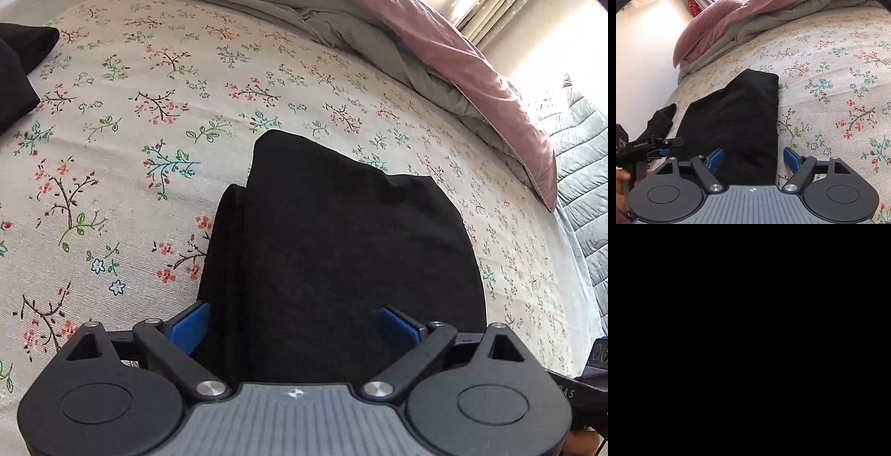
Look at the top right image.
**Question:** Looking at this photo, is the point at (849, 126) farther from the camera than the floral sheet seen at (839, 86)?
**Answer:** No

**Question:** Camera distance of the point at (707, 63)?
**Answer:** 0.693 meters

**Question:** Is it the point at (781, 163) or the point at (817, 157) that's closer to the camera?
**Answer:** The point at (817, 157)

**Question:** Is the point at (854, 108) less than 0.2 meters out from the lens?
**Answer:** Yes

**Question:** From this vantage point, how far off is the point at (801, 115)?
**Answer:** 0.168 meters

**Question:** Need depth of the point at (799, 143) from the camera.
**Answer:** 0.149 meters

